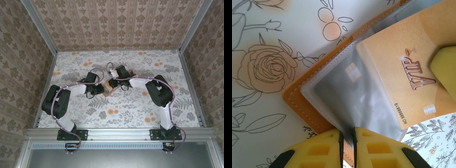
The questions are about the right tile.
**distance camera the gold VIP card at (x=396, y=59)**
0.088 meters

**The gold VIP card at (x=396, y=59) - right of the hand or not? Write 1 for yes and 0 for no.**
1

